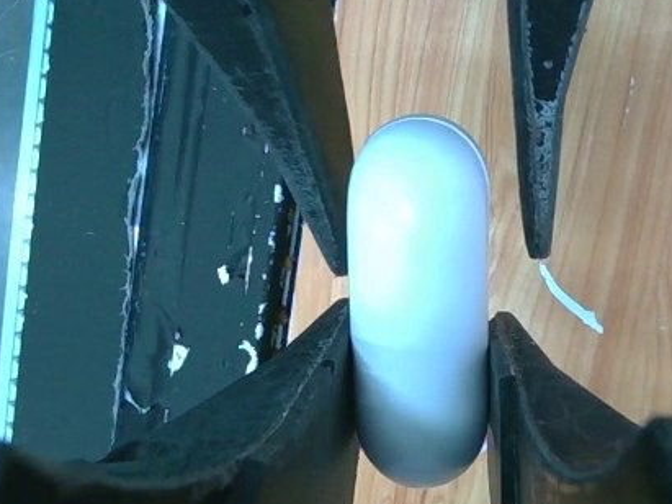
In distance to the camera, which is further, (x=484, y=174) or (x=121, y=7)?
(x=121, y=7)

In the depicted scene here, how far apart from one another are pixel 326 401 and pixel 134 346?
243 millimetres

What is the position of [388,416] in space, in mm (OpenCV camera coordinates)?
(9, 27, 114)

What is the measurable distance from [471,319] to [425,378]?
12 millimetres

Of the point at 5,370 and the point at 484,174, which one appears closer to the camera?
the point at 484,174

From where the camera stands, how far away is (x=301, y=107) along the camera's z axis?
0.128 metres

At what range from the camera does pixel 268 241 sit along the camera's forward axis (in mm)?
299

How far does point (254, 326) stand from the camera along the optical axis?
30.5cm

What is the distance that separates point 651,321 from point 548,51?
0.538 feet

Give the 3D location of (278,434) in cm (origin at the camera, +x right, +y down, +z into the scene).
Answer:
(-0.6, 2.1, 8.3)

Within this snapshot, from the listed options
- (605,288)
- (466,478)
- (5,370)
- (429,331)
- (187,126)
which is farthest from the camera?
(5,370)

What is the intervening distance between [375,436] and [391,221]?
36mm

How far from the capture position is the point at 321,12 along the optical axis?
0.149m

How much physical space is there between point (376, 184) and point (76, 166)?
247 millimetres

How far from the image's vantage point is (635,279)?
9.53 inches

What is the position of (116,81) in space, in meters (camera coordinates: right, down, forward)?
(-0.091, -0.073, 0.314)

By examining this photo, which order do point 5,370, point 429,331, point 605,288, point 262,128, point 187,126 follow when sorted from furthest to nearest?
point 5,370 > point 187,126 > point 605,288 > point 262,128 > point 429,331

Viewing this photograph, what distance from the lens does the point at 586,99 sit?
0.243m

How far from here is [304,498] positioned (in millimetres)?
87

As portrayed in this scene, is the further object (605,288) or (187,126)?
(187,126)

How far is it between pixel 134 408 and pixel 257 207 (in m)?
0.108

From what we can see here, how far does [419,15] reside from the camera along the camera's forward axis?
264 mm

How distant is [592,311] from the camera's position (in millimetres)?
249
